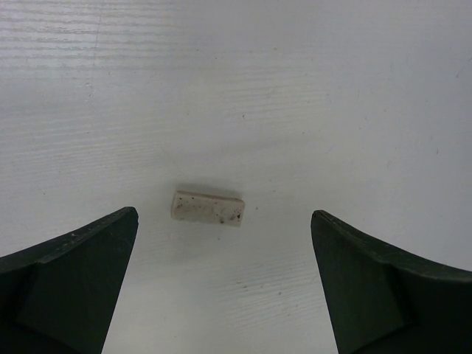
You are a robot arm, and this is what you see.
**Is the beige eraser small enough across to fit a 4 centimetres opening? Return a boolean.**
True

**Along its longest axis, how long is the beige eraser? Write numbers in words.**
Five centimetres

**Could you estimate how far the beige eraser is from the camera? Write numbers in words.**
Twenty-one centimetres

